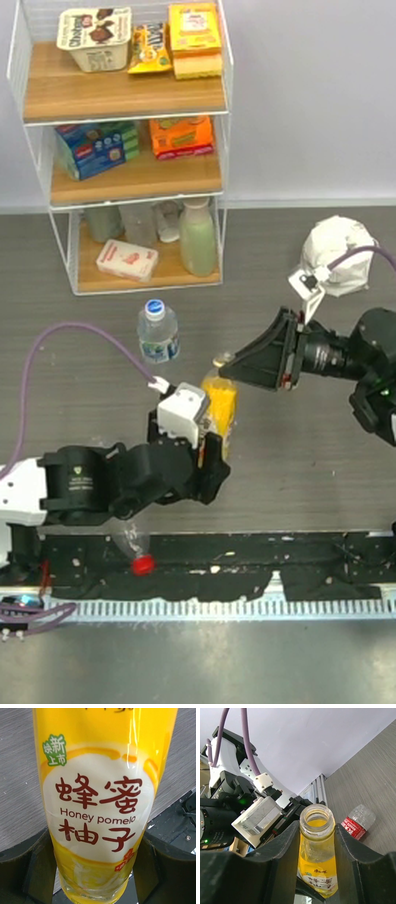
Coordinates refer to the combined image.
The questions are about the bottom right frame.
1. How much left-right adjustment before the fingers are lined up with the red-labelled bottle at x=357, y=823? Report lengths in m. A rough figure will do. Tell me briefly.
Probably 0.09 m to the right.
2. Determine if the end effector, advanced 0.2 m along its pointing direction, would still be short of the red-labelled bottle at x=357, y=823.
Nope.
